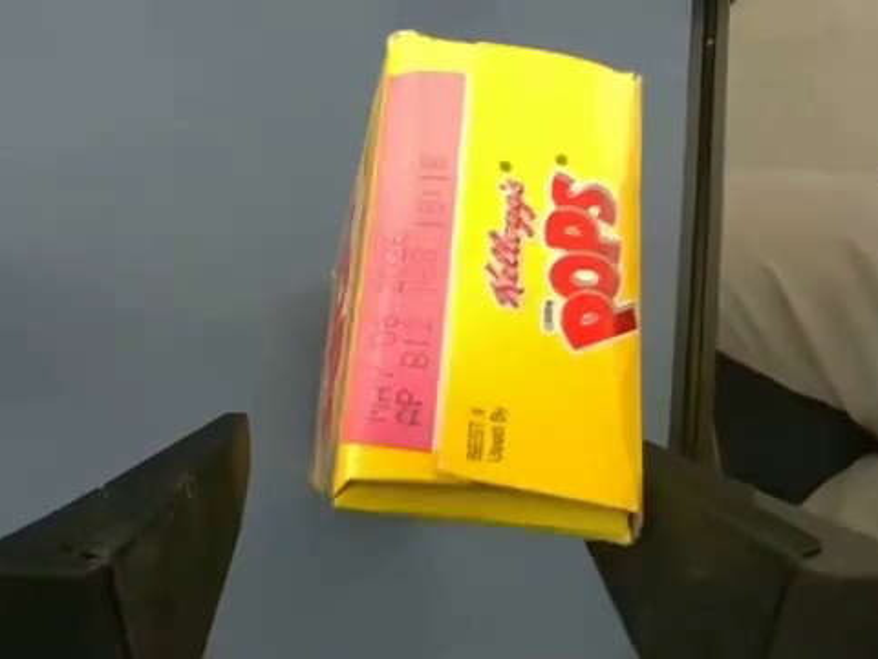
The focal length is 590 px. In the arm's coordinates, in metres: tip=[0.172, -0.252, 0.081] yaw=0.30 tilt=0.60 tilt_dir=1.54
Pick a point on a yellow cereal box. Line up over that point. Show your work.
Yellow cereal box: pixel (481, 429)
Spot straight below the gripper: (408, 438)
Offset right in the image ≈ -0.001 m
Offset up in the image ≈ -0.001 m
Image right, in the arm's axes = (cos(yaw), sin(yaw)) = (cos(0.30), sin(0.30)) = (0.955, 0.296)
Image up, in the arm's axes = (-sin(yaw), cos(yaw)) = (-0.296, 0.955)
Move = offset right * image right + offset up * image up = -0.001 * (0.955, 0.296) + (-0.001) * (-0.296, 0.955) = (-0.001, -0.001) m
New position = tip + move = (0.172, -0.252) + (-0.001, -0.001) = (0.171, -0.253) m
Distance to move = sqrt((-0.001)^2 + (-0.001)^2) = 0.001 m
Lined up before moving (within 0.02 m)? 0.001 < 0.02, so yes
